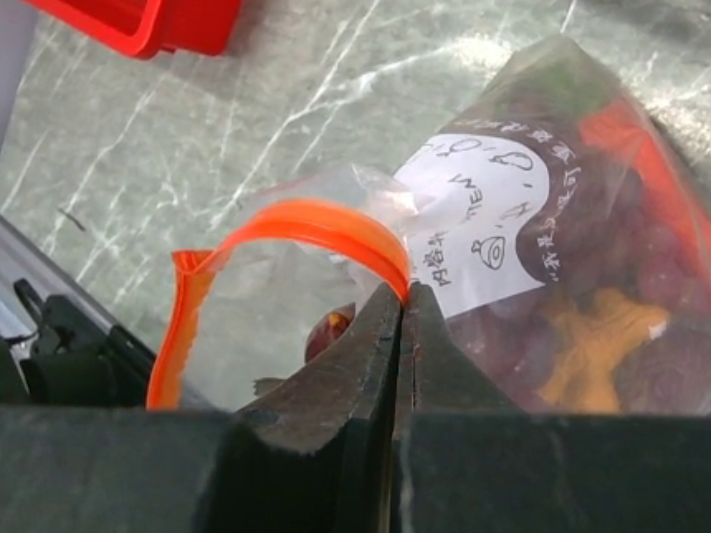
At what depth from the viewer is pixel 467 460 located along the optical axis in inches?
1.28

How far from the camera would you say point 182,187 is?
51.9 cm

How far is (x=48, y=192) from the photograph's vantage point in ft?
2.062

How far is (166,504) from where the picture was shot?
33 mm

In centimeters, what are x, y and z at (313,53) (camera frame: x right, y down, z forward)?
(-2.9, -14.5, 44.0)

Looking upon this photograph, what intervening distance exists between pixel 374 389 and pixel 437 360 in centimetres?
1.4

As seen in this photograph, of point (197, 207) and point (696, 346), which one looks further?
point (197, 207)

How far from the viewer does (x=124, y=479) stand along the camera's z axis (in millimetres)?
34

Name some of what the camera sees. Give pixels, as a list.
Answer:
- red-orange zipper (283, 235)

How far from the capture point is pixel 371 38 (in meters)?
0.411

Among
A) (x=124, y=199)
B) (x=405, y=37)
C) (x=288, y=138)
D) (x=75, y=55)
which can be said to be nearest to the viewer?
(x=405, y=37)

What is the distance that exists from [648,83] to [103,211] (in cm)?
45.4

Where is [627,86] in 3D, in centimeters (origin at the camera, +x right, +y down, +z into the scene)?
(14.1, -9.3, 31.8)

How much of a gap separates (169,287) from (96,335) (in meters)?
0.092

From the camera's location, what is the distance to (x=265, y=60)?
46.6 cm

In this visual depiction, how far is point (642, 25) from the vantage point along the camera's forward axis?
0.313 m

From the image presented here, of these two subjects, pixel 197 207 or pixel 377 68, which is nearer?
pixel 377 68

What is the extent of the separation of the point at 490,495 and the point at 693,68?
331 millimetres
